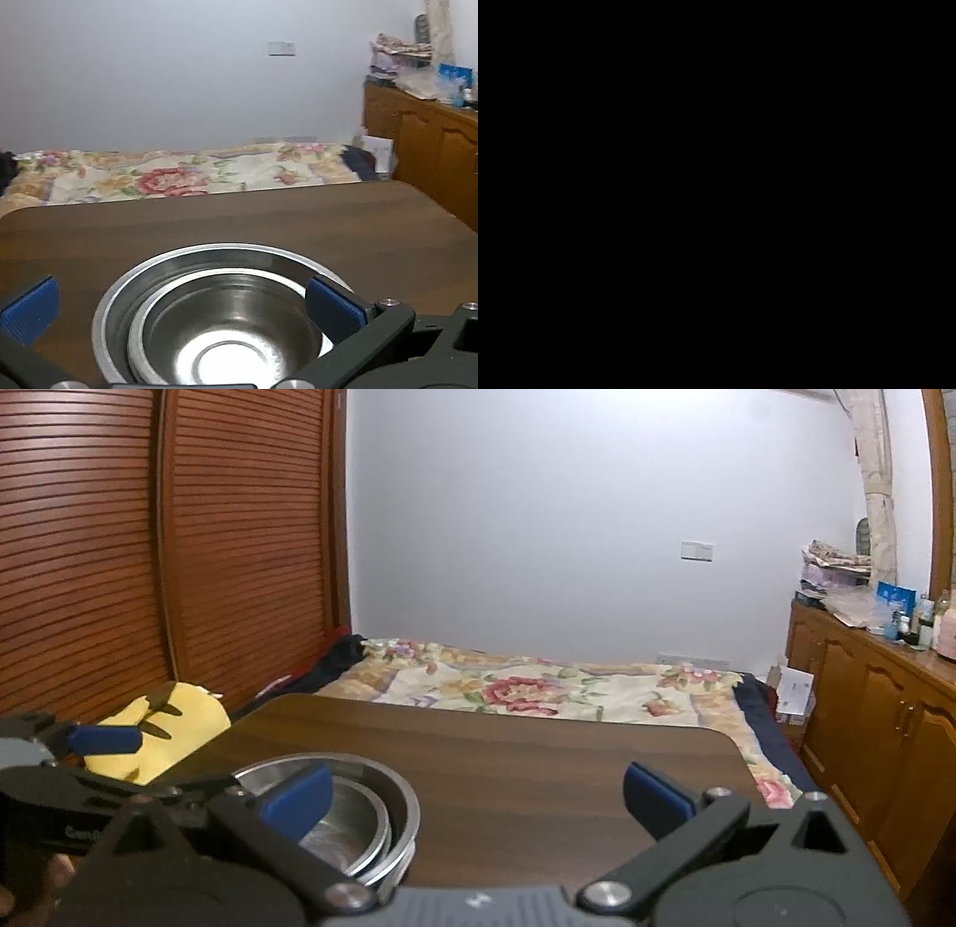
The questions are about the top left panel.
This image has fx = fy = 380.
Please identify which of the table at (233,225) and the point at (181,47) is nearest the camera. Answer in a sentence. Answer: The nearer to the camera, of the table at (233,225) and the point at (181,47), is the table at (233,225).
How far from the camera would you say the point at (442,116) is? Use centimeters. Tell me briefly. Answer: The point at (442,116) is at a depth of 167.1 centimeters.
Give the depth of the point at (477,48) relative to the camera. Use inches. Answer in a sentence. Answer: In this image, the depth of the point at (477,48) is roughly 69.7 inches.
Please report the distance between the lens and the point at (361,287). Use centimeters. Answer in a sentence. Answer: Seen from the camera, the point at (361,287) lies at a depth of 38.4 centimeters.
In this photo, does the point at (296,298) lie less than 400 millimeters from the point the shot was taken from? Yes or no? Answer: yes
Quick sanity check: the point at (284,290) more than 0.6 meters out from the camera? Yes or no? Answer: no
